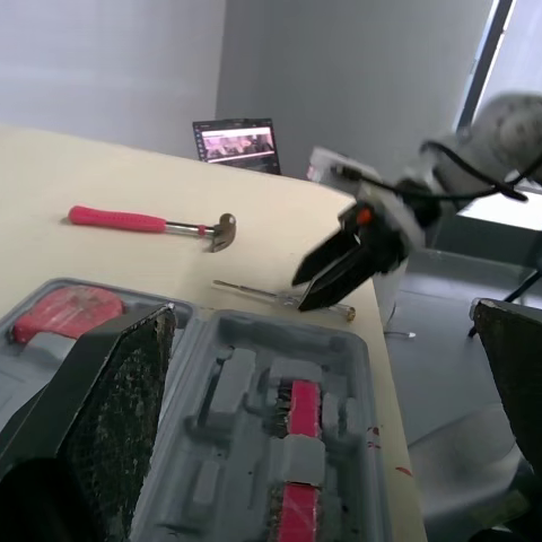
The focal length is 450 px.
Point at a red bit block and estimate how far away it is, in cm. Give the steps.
Pixel: (304, 392)
Endpoints: (290, 409), (318, 409)
Size in pixels = 318 - 290 = 28 px
True size: about 1.6 cm
Depth = focal length * true size / size in pixels = 450 * 1.6 / 28 = 25.7 cm
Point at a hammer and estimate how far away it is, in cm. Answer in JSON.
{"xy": [221, 234], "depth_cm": 47.3}
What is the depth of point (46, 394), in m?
0.063
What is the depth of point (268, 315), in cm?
36.0
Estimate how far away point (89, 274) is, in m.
0.381
